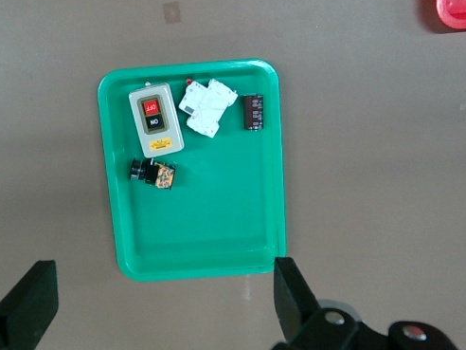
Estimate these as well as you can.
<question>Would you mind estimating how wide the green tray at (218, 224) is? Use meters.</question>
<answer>0.26m</answer>
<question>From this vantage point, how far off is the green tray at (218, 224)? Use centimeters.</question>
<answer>59cm</answer>
